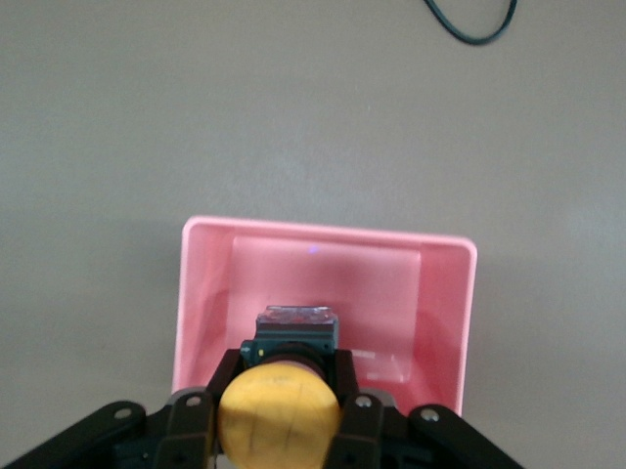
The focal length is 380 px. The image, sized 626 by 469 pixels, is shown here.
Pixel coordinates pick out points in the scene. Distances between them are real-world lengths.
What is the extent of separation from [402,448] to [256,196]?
186 millimetres

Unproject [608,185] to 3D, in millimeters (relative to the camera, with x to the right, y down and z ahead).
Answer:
(201, -35, 256)

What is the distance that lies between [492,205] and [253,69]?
18.7 centimetres

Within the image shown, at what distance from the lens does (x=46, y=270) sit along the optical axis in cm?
25.8

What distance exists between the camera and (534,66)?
0.255 metres

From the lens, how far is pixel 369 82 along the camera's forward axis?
10.07 inches

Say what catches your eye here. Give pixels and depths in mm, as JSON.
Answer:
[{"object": "yellow button", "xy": [279, 414], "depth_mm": 114}, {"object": "pink box", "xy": [448, 323], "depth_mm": 213}]

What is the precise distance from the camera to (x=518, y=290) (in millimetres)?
258

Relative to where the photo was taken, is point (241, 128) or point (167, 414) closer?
point (167, 414)

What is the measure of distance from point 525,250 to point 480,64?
0.428 feet

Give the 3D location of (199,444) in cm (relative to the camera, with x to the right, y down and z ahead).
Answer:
(-2.9, 5.1, 9.2)

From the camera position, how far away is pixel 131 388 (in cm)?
25.9

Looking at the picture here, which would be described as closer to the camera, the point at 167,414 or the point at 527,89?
the point at 167,414

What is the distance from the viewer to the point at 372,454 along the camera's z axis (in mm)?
88

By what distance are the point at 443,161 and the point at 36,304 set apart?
0.969ft

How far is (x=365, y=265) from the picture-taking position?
0.258 metres

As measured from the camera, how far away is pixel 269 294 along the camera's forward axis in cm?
25.8
